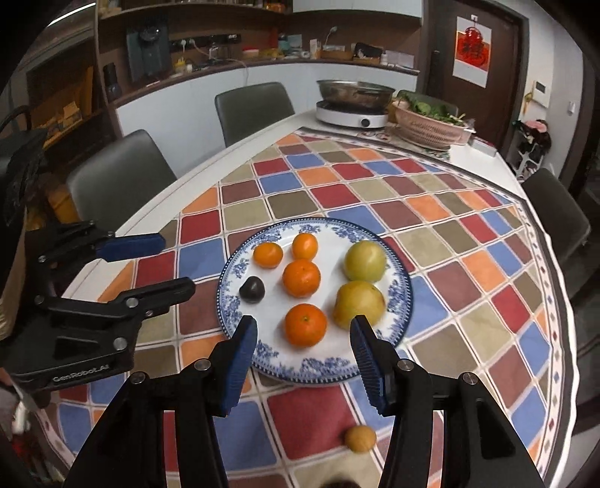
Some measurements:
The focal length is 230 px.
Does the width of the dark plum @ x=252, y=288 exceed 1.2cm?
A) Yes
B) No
A
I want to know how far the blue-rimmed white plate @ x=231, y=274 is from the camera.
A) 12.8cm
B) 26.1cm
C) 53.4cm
B
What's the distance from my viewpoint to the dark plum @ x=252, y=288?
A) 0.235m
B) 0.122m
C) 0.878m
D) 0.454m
A
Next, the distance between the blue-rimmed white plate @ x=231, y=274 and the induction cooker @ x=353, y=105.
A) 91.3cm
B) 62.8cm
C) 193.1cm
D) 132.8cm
B
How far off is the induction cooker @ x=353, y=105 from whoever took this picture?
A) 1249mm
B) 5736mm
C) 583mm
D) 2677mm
C
